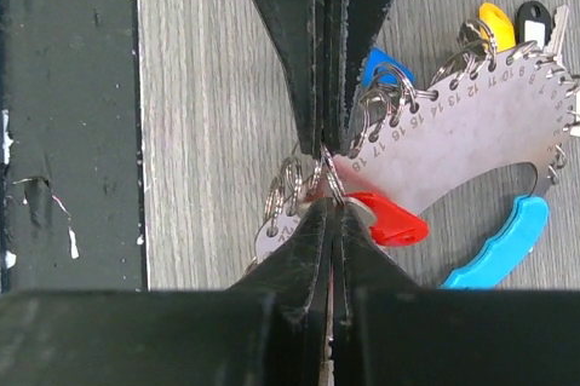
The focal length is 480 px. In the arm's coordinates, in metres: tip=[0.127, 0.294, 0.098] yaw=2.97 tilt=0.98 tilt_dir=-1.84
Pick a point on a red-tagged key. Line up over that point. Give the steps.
Red-tagged key: pixel (396, 228)
Spot straight below the gripper: (309, 210)
Offset right in the image ≈ 0.027 m
Offset up in the image ≈ -0.005 m
Image right, in the arm's axes = (cos(yaw), sin(yaw)) = (cos(2.97), sin(2.97)) = (-0.985, 0.171)
Image up, in the arm's axes = (-sin(yaw), cos(yaw)) = (-0.171, -0.985)
Move = offset right × image right + offset up × image up = 0.027 × (-0.985, 0.171) + (-0.005) × (-0.171, -0.985) = (-0.026, 0.010) m
New position = tip + move = (0.127, 0.294) + (-0.026, 0.010) = (0.101, 0.304) m
Distance to move = √((-0.026)² + 0.010²) = 0.028 m
Lined up already (within 0.02 m)? 0.028 ≥ 0.02, so no
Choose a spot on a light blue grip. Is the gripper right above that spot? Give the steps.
Light blue grip: pixel (506, 248)
Spot straight below the gripper: (309, 210)
Offset right in the image ≈ 0.097 m
Offset up in the image ≈ -0.019 m
Image right, in the arm's axes = (cos(yaw), sin(yaw)) = (cos(2.97), sin(2.97)) = (-0.985, 0.171)
Image up, in the arm's axes = (-sin(yaw), cos(yaw)) = (-0.171, -0.985)
Move = offset right × image right + offset up × image up = 0.097 × (-0.985, 0.171) + (-0.019) × (-0.171, -0.985) = (-0.092, 0.035) m
New position = tip + move = (0.127, 0.294) + (-0.092, 0.035) = (0.035, 0.329) m
Distance to move = √((-0.092)² + 0.035²) = 0.098 m
Lined up (within 0.02 m)? 0.098 ≥ 0.02, so no
